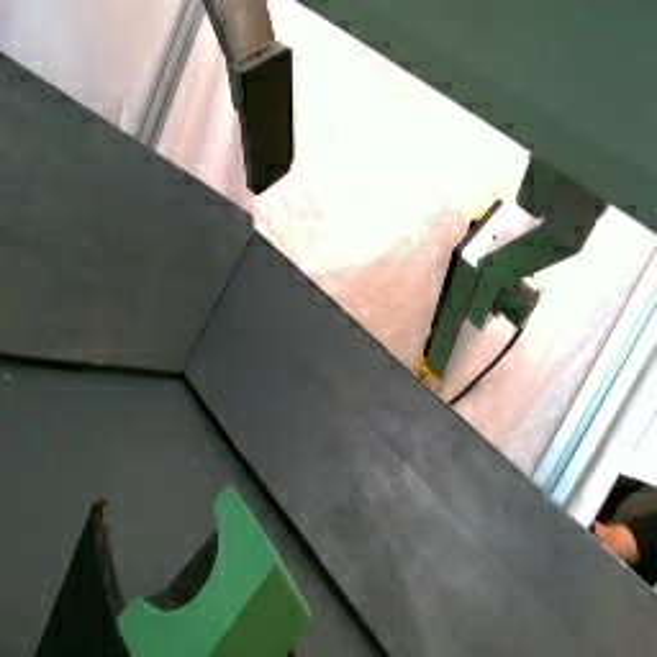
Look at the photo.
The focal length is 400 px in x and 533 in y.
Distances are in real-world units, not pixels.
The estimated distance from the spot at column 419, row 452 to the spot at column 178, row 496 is 0.244 m.
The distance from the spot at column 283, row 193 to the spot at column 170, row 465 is 0.456 m.
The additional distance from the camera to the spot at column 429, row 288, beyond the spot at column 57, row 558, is 0.345 m.
